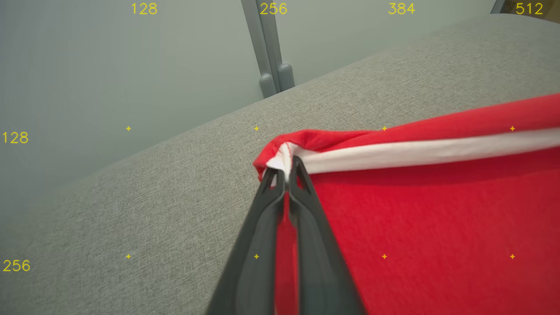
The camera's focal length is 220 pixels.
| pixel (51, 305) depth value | 12 centimetres |
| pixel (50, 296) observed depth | 13 centimetres |
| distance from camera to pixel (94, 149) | 42 centimetres |
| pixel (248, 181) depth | 18 centimetres |
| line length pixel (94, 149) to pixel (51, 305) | 39 centimetres |
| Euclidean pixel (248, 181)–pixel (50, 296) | 15 centimetres |
